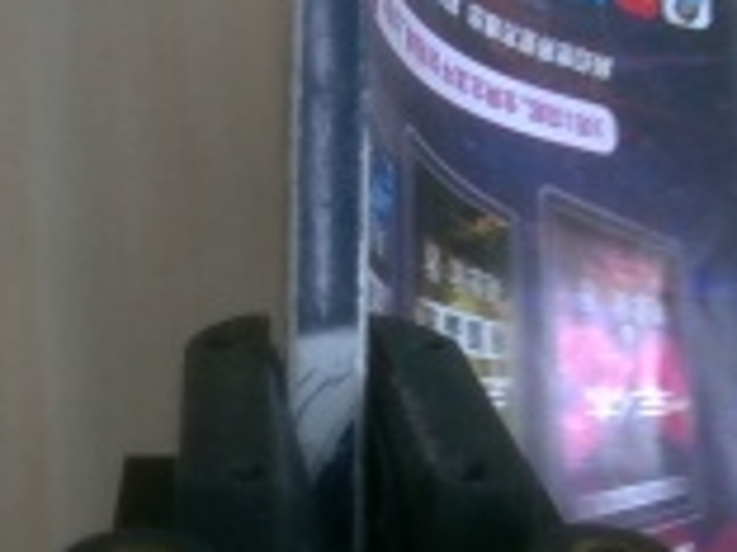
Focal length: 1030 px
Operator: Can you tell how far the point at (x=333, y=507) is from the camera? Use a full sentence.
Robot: The z-distance from the camera to the point at (x=333, y=507) is 0.089 m.
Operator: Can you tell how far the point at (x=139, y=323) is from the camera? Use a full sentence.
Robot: The z-distance from the camera to the point at (x=139, y=323) is 0.158 m.
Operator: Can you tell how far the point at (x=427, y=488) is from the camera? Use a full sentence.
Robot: The z-distance from the camera to the point at (x=427, y=488) is 0.079 m.
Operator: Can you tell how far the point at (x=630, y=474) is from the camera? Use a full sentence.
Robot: The z-distance from the camera to the point at (x=630, y=474) is 0.207 m.
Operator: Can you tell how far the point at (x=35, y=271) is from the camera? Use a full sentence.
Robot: The z-distance from the camera to the point at (x=35, y=271) is 0.149 m.
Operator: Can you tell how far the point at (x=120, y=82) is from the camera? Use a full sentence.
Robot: The z-distance from the camera to the point at (x=120, y=82) is 0.165 m.
